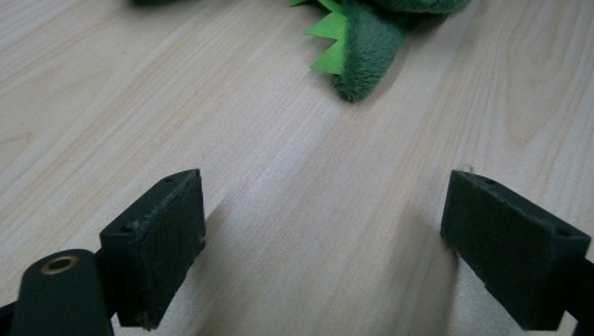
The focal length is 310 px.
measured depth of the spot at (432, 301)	4 inches.
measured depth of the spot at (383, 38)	5 inches.
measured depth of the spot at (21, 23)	6 inches.
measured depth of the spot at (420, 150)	5 inches.
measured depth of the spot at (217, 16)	6 inches.
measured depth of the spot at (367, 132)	5 inches.
